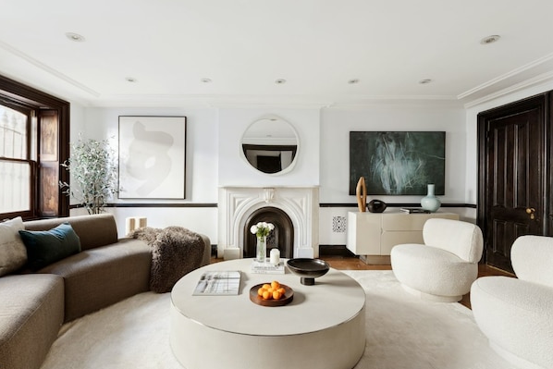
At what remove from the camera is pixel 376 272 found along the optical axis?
3743 mm

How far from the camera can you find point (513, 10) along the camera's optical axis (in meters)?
2.07

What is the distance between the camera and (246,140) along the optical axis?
4398mm

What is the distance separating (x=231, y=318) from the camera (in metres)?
1.66

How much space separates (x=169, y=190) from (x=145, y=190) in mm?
366

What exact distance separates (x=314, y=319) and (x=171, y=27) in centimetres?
239

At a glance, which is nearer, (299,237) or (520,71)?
(520,71)

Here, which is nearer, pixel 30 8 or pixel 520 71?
pixel 30 8

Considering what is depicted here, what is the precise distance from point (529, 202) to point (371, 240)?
1935 millimetres

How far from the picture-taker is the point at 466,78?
3.41m

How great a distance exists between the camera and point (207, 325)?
1.57 meters

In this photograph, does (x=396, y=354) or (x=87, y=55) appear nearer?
(x=396, y=354)

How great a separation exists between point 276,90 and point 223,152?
125 centimetres

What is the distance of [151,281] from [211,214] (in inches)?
66.3

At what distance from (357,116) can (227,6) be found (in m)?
3.02

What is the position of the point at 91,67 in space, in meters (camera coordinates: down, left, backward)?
(-1.27, 2.02, -3.09)

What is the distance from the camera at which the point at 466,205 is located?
4.53m

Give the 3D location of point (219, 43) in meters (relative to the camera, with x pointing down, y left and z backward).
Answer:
(-1.26, 0.51, -2.57)

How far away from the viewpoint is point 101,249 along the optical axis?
2.95m

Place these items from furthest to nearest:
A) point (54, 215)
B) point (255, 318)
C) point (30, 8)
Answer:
1. point (54, 215)
2. point (30, 8)
3. point (255, 318)

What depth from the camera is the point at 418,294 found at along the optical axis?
291 centimetres

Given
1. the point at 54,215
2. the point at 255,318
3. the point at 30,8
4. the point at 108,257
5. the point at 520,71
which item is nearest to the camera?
the point at 255,318

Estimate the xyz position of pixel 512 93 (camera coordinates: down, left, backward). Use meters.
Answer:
(-1.18, -3.08, -3.77)
